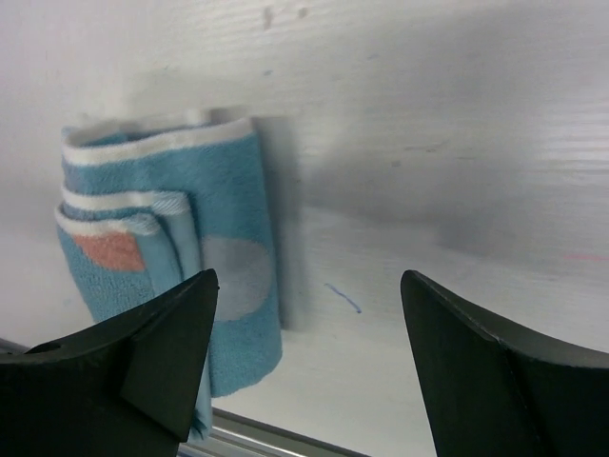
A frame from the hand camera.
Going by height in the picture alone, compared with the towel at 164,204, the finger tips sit lower.
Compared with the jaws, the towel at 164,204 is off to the left.
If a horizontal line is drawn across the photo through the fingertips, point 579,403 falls below it.
